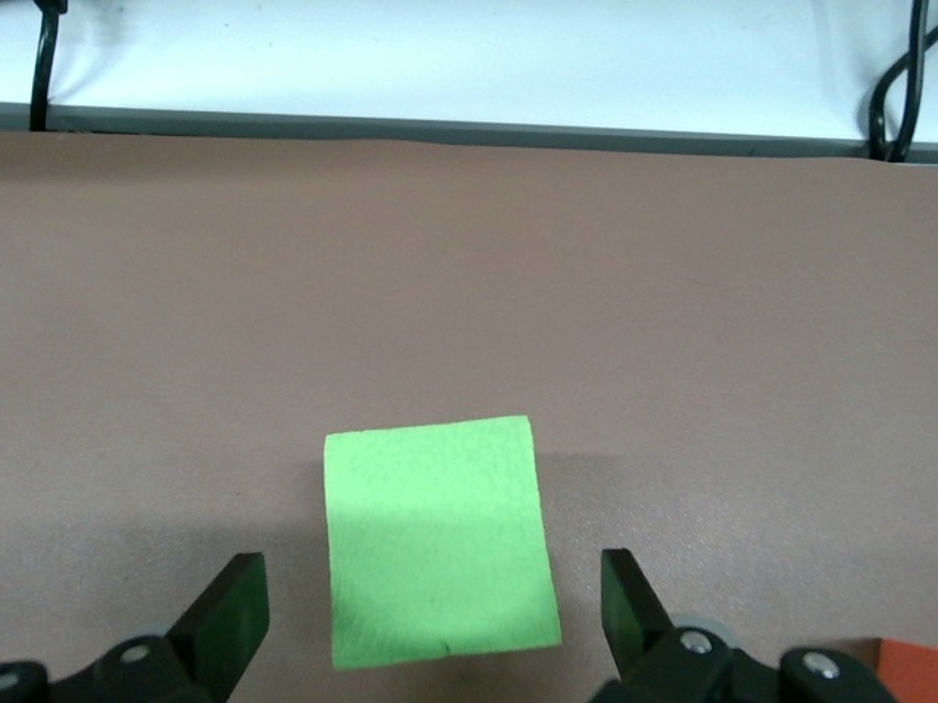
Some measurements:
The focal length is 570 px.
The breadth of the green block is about 5.7 cm.
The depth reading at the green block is 15.1 cm.
